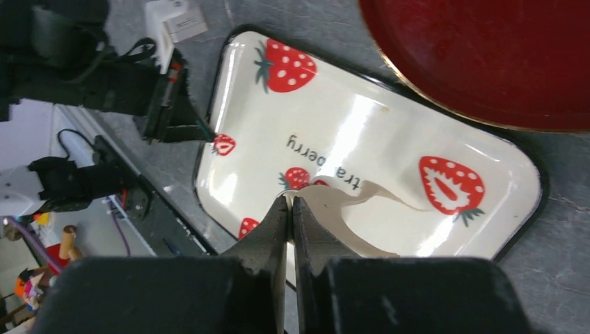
Question: Would the spot at column 104, row 207 be more than 59 in from the camera in this shot? (Y/N)
Answer: N

Question: Is the spot at column 329, row 167 less than 7 in from the camera? (Y/N)
Answer: N

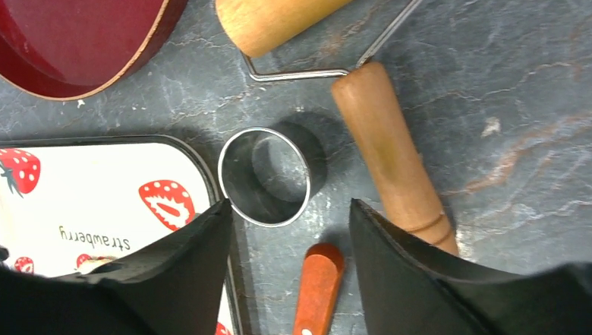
Question: Would the spot at column 144, row 140 be more than 23 in from the camera in this shot? (Y/N)
Answer: N

Question: Is the spot at column 495, row 82 less than 9.8 in from the camera? (Y/N)
Answer: Y

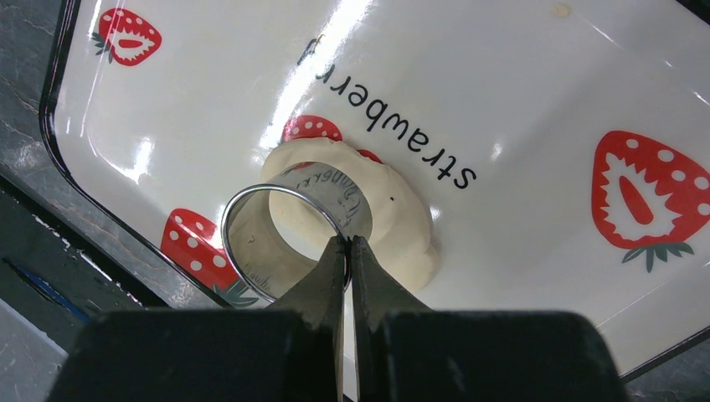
Question: Would the spot at column 670, row 190 be more than 4.1 in from the camera in this shot? (Y/N)
Answer: Y

Question: Is the spot at column 63, row 310 less than 20 in from the camera? (Y/N)
Answer: Y

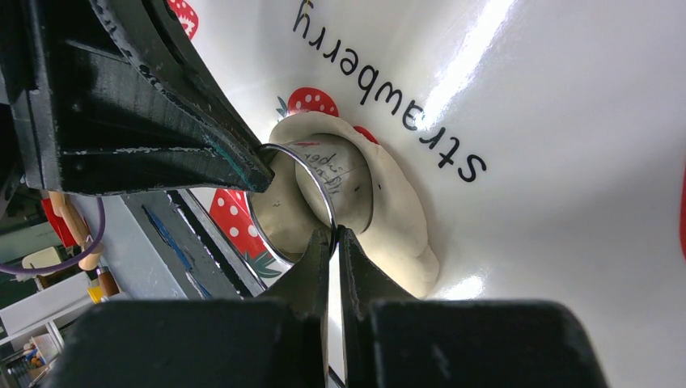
Question: Would the spot at column 655, row 121 be more than 2.5 in from the camera in this shot? (Y/N)
Answer: Y

Question: Is the spot at column 108, row 51 less than 10 in from the camera? (Y/N)
Answer: Y

